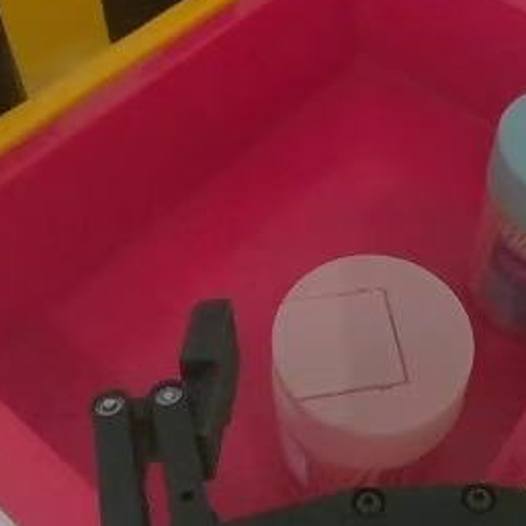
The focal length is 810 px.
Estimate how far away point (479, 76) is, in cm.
33.2
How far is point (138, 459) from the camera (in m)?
0.14
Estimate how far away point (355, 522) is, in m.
0.11
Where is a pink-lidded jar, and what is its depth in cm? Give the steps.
Position in the image: (353, 363)
Edges: (373, 254), (373, 471)
Span in pixels = 471 - 254 = 217 px
True span ≈ 5.2 cm
Depth = focal length × true span / span in pixels = 810 × 5.2 / 217 = 19.4 cm
